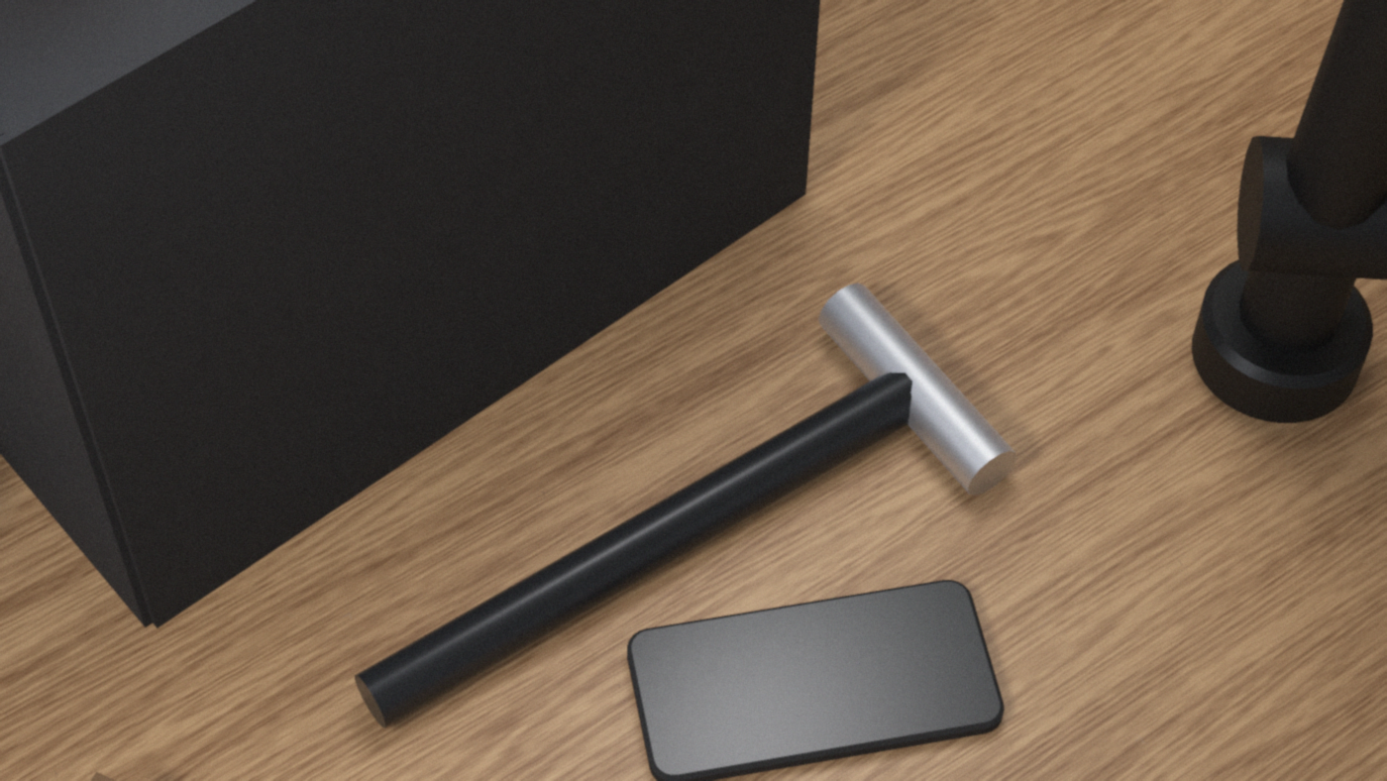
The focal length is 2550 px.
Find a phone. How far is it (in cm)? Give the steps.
Pixel: (812, 682)
Opposite edges: (638, 711), (987, 653)
Apparent size = sqrt((987 - 638)^2 + (711 - 653)^2) = 354 px
Real size ≈ 14.8 cm
Depth = focal length * real size / apparent size = 2550 * 14.8 / 354 = 106.6 cm
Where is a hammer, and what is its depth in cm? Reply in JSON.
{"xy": [710, 505], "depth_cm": 108.5}
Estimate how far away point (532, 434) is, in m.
1.134
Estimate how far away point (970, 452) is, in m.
1.102
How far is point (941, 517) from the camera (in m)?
1.112
